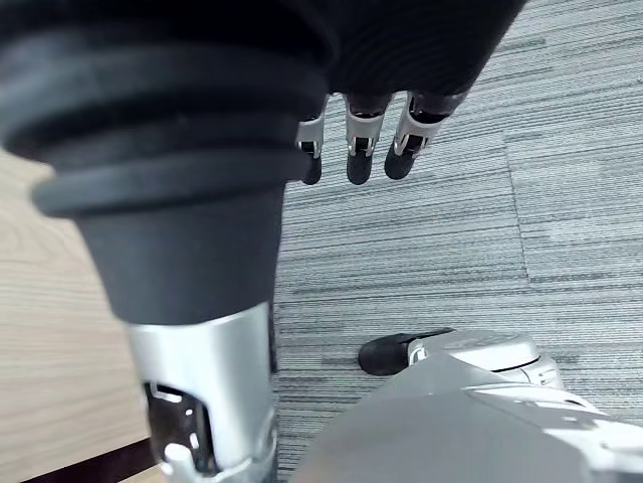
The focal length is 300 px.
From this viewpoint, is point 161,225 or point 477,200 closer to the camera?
point 161,225

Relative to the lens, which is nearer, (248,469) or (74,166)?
(74,166)

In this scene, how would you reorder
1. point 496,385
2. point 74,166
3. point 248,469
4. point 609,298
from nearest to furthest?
1. point 74,166
2. point 248,469
3. point 496,385
4. point 609,298

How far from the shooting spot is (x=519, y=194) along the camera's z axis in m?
0.56

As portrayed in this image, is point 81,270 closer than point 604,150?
Yes

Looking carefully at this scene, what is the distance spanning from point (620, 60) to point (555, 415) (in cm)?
80.8

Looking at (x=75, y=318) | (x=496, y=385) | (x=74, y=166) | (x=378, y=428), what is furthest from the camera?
(x=75, y=318)

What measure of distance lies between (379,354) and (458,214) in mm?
307

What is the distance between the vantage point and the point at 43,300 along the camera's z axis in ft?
1.00

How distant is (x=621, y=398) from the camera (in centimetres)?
44.8

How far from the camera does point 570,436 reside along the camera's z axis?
8.5cm

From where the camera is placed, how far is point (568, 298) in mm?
498

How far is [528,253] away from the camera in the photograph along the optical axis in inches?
20.94

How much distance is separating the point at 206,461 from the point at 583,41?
0.91 metres

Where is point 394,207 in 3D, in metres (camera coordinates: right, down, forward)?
(0.170, -0.095, 0.629)

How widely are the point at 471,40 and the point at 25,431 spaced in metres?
0.43

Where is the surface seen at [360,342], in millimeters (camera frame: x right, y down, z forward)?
(92, 172, 585)

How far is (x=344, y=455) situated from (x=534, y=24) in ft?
2.94

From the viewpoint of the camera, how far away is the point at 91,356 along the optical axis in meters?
0.35

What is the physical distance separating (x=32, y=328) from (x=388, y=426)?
354 mm

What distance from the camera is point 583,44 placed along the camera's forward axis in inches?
23.15

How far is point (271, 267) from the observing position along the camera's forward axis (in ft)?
0.21

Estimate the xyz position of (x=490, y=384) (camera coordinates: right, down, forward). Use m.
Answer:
(0.081, 0.060, 0.137)
